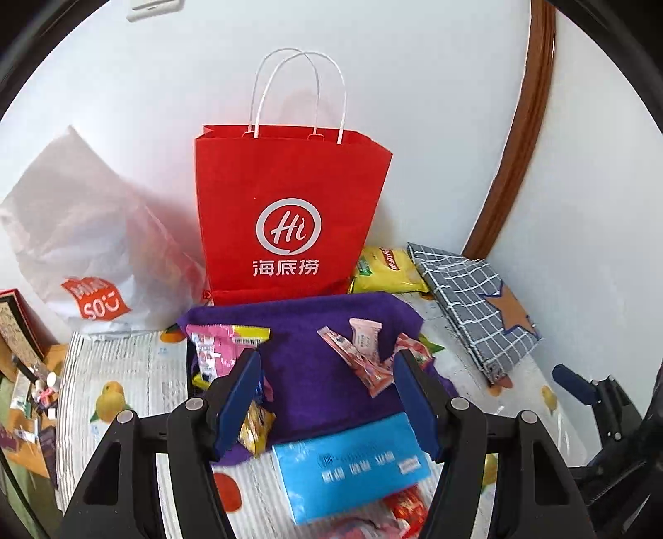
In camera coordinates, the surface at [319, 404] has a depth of 30.5 cm.
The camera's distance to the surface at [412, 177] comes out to 47.2 cm.
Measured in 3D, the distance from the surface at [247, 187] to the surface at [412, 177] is 36.0 cm.
